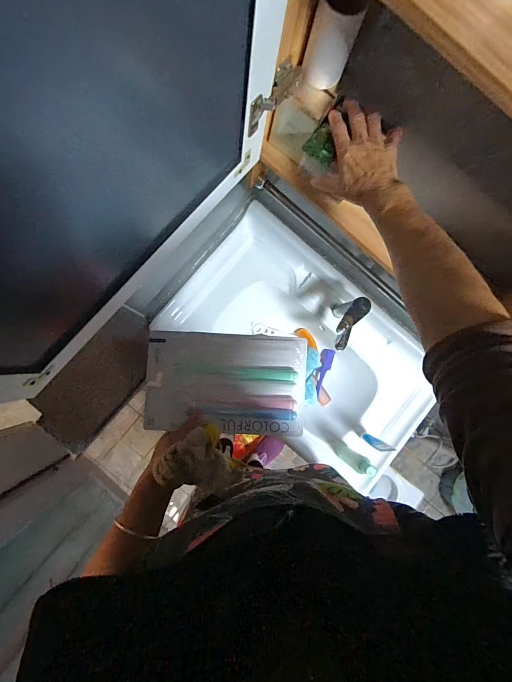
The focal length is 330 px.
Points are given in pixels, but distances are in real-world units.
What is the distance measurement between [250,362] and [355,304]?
1.361ft

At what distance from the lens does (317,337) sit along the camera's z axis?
42.77 inches

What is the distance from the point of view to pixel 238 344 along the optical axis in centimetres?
49.9

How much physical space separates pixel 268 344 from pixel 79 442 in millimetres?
1385

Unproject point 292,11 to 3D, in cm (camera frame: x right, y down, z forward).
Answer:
(3.9, -35.1, 34.8)

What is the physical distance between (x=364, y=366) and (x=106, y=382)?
1.18m

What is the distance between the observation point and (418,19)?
0.25 metres

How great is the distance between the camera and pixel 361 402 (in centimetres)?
100.5

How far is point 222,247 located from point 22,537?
1.11 meters

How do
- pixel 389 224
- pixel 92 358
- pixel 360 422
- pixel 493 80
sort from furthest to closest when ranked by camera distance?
pixel 92 358
pixel 360 422
pixel 389 224
pixel 493 80

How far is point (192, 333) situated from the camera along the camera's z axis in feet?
1.63

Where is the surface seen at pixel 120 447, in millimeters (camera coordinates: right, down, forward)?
(-656, 515, 1583)

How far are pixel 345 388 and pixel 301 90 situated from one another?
0.80 meters

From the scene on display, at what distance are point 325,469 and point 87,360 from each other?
3.919 feet

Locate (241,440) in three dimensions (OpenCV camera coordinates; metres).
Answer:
(-0.053, 0.375, 1.234)

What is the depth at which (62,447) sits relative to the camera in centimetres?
146.1

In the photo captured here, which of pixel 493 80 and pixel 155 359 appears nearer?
pixel 493 80

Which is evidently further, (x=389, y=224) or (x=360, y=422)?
(x=360, y=422)

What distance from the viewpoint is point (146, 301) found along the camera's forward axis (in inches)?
34.58

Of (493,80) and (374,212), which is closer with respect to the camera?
(493,80)

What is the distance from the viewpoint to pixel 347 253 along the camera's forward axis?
2.131 feet

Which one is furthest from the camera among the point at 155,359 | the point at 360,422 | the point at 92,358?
the point at 92,358

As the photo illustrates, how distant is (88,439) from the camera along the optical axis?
5.007 feet
